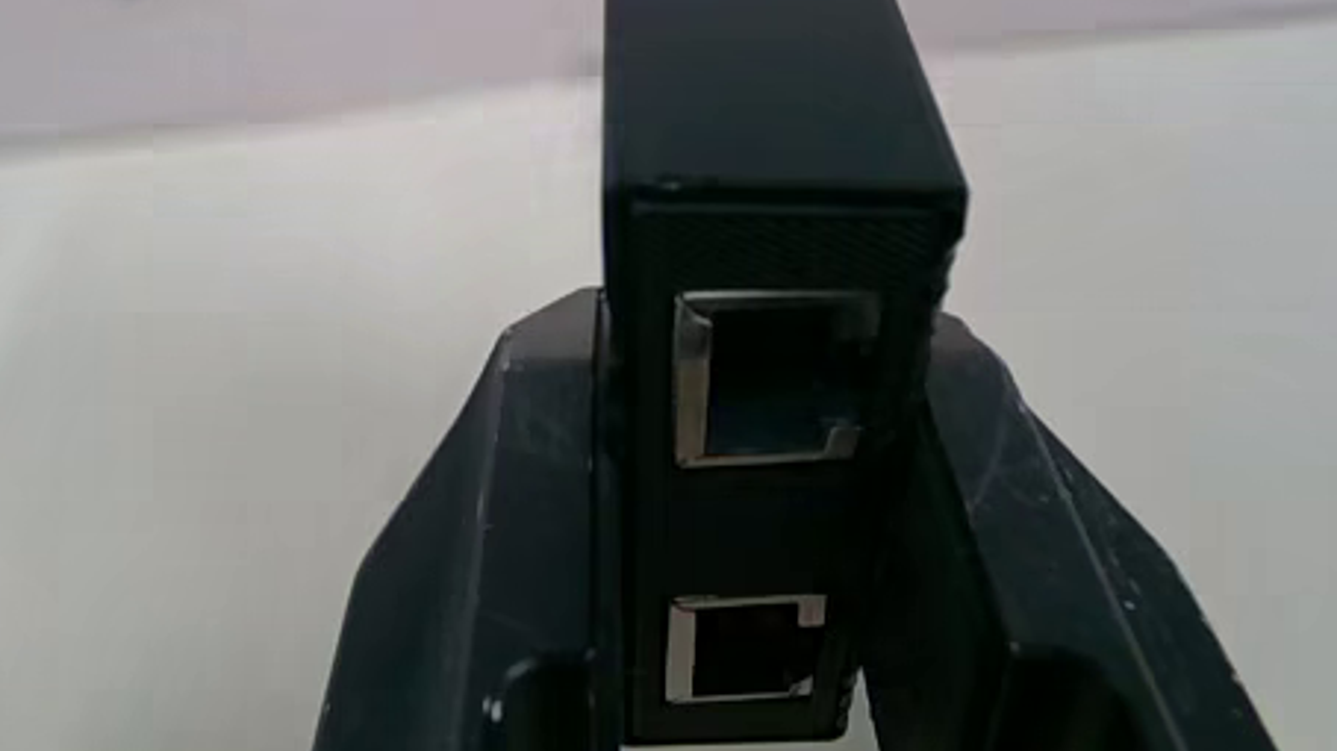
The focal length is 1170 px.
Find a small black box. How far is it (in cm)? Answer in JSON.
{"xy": [784, 184], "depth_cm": 6.1}
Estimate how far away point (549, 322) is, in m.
0.08
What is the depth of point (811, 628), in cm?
7.9
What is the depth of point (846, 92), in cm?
6.7
